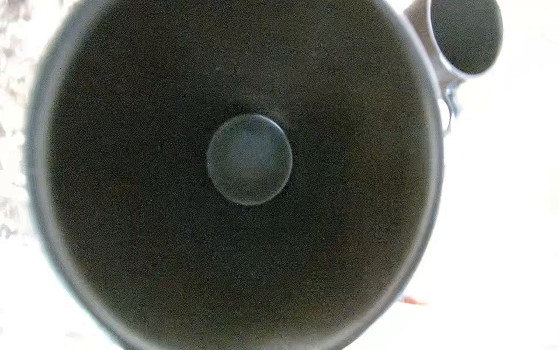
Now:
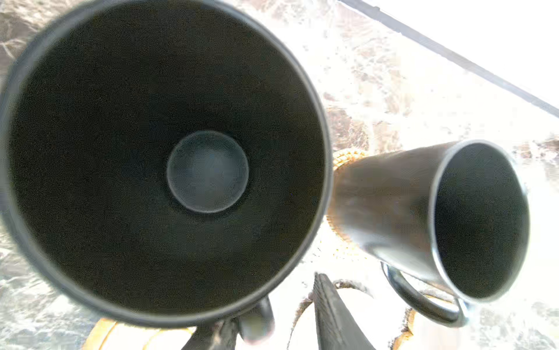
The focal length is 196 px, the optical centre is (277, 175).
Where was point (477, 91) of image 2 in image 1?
hidden
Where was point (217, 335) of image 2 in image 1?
moved
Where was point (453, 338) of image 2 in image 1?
[450, 216]
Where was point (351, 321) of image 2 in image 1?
moved
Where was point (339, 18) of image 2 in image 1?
out of view
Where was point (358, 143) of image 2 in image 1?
hidden
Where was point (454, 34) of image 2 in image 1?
out of view
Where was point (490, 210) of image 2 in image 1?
[475, 47]
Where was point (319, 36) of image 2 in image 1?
out of view
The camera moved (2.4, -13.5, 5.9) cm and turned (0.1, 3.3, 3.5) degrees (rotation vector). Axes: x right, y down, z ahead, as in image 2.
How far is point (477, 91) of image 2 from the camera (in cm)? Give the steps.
Match in image 1: hidden, so can't triangulate
Depth ≈ 26.2 cm
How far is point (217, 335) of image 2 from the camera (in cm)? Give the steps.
Match in image 1: it moved, so can't triangulate
Depth ≈ 6.1 cm
